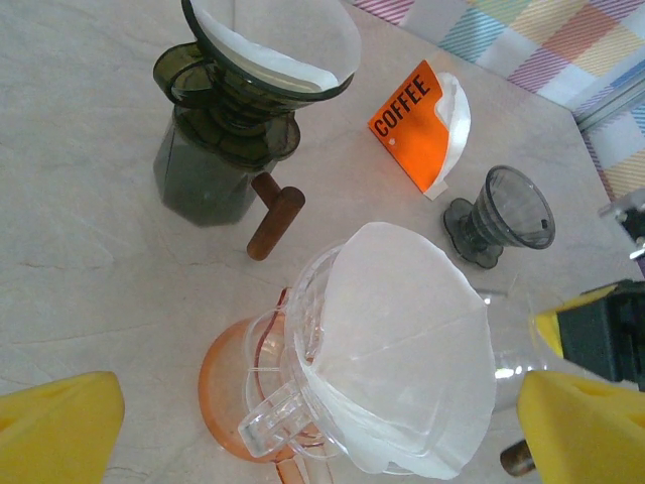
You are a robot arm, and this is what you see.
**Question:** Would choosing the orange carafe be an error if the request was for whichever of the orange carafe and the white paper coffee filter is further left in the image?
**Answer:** no

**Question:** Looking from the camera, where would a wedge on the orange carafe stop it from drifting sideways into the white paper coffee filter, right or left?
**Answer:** right

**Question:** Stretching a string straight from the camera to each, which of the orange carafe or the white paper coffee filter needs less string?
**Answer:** the white paper coffee filter

